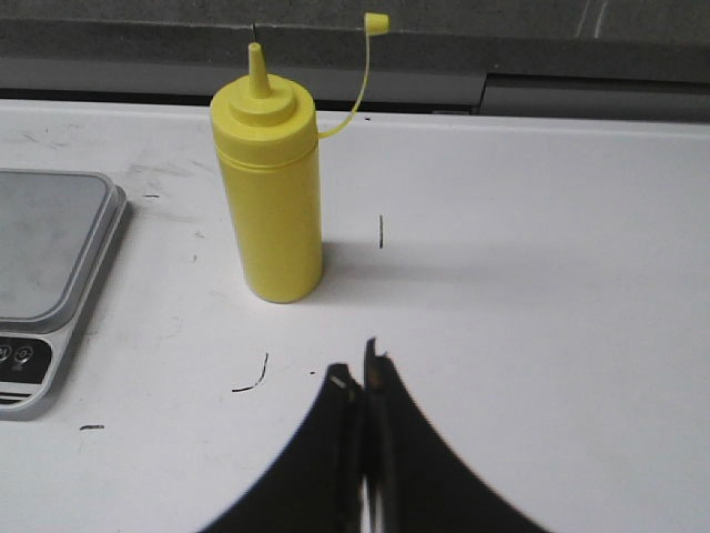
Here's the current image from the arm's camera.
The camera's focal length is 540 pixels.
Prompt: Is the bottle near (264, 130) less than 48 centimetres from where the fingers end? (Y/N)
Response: Y

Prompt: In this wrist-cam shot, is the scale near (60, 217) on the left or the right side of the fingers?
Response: left

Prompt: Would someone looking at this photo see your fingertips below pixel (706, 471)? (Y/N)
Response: N

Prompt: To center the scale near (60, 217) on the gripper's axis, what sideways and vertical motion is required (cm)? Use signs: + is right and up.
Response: -22.8, -5.1

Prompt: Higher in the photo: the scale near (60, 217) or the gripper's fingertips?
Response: the scale near (60, 217)

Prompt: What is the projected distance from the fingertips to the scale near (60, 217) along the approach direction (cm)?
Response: 30.5

